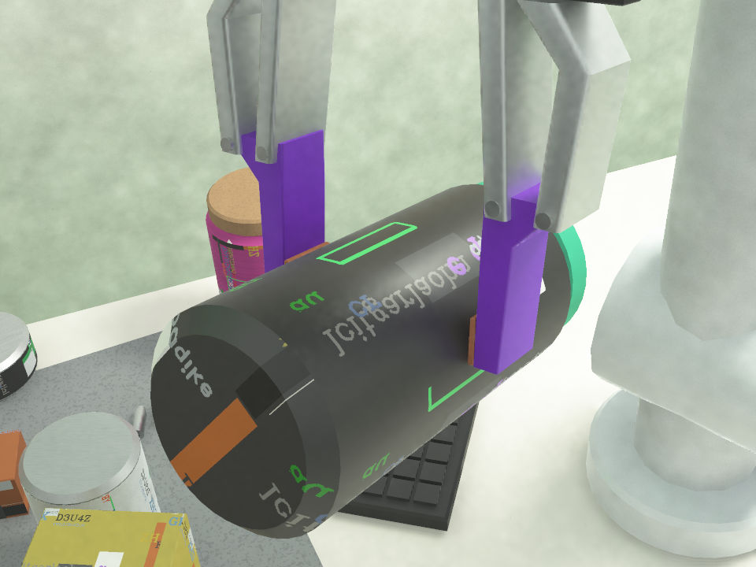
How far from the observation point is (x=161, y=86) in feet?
3.679

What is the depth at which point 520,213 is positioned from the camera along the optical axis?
10.90 inches

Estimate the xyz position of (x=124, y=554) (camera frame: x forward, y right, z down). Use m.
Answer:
(0.473, -0.114, 0.122)

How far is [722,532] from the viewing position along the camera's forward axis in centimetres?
67.0

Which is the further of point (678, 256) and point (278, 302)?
point (678, 256)

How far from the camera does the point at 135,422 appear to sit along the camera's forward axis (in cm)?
79.5

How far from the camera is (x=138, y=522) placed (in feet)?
1.597

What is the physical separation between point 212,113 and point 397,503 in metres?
0.591

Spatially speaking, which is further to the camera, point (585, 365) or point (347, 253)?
point (585, 365)

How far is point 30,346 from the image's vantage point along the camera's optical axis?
2.771 ft

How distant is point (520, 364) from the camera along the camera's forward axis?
34.2 centimetres

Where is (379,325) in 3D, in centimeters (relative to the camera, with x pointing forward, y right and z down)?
(27.9, 0.0, 1.1)

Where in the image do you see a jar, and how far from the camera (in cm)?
(338, 364), 26.4 cm

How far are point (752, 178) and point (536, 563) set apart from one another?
11.79 inches

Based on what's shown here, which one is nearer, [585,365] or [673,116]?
[585,365]

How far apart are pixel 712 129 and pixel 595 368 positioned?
0.192 metres

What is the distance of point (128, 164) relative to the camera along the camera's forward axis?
3.817 feet

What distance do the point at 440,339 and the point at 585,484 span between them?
1.589 feet
